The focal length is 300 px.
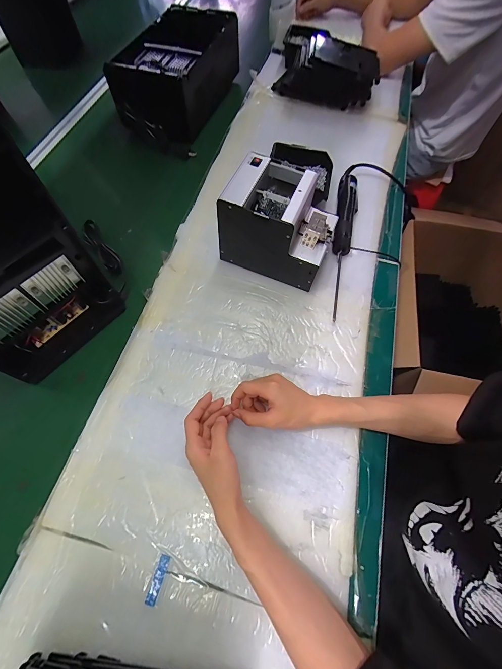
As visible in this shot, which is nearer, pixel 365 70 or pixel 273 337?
pixel 273 337

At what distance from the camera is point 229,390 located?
1.515 feet

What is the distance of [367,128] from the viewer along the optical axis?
2.573 feet

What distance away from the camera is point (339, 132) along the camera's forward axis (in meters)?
0.79

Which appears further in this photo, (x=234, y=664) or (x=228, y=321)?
(x=228, y=321)

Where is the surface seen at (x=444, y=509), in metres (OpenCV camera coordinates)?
(0.227, 0.204, 0.346)

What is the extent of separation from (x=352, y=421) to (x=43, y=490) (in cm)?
44.9

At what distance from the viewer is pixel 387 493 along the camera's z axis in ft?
1.36

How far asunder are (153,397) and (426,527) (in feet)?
1.24

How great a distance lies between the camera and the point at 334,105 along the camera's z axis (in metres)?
0.81

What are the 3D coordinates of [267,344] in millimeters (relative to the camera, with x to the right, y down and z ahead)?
(28, 18, 499)

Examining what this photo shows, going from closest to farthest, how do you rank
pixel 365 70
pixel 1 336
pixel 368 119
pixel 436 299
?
pixel 1 336, pixel 365 70, pixel 368 119, pixel 436 299

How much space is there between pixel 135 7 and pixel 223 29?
1330 mm

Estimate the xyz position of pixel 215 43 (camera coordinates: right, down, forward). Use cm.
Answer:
(-8.7, -71.5, 73.0)

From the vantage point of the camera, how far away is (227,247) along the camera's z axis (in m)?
0.53

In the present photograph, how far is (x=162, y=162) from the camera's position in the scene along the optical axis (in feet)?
2.65

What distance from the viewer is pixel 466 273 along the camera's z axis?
1232 millimetres

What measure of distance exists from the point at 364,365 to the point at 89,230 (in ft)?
1.95

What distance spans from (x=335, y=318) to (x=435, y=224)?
0.86 metres

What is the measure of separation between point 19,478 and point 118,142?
0.84 m

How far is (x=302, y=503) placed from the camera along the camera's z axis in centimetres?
39.9

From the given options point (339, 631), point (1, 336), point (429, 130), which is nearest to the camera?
point (339, 631)

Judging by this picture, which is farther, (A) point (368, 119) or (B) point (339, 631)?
(A) point (368, 119)
